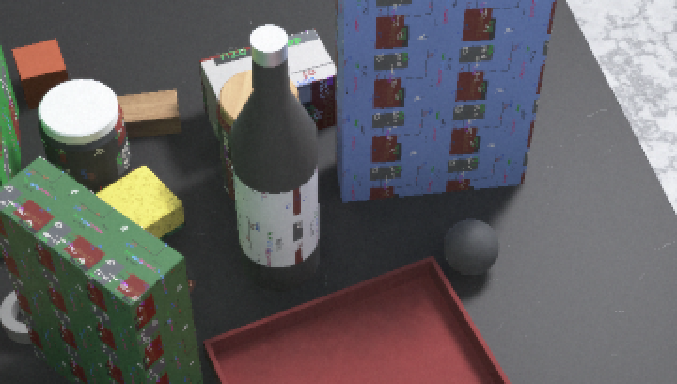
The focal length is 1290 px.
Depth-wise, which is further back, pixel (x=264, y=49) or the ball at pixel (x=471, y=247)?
I'd go with the ball at pixel (x=471, y=247).
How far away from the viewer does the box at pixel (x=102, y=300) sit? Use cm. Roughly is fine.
About 99 cm from the camera.
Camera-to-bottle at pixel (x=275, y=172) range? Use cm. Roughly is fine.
111 cm or so.
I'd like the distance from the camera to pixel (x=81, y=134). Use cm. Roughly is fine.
123 cm, roughly.
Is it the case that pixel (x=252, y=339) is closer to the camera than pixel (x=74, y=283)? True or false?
false
